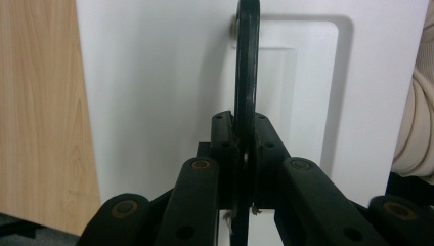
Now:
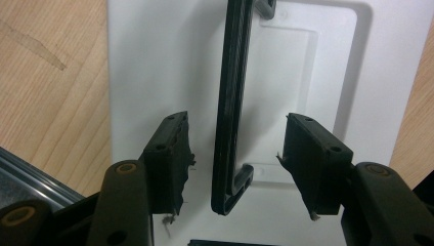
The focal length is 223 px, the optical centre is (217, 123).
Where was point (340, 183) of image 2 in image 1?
on the gripper
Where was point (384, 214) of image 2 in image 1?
on the gripper
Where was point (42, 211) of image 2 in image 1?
on the gripper
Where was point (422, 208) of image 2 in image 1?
on the gripper
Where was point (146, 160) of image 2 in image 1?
on the gripper
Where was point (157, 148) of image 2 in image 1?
on the gripper
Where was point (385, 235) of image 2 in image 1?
on the gripper
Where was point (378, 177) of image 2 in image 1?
on the gripper
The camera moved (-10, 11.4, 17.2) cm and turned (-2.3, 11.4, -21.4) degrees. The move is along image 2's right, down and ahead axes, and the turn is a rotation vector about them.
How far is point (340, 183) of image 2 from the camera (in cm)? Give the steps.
Same point in image 1: it moves with the camera, so can't triangulate
Depth by eye ~ 7.5 cm
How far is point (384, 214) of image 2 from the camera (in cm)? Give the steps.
Same point in image 1: it moves with the camera, so can't triangulate
Depth by eye ~ 5.2 cm
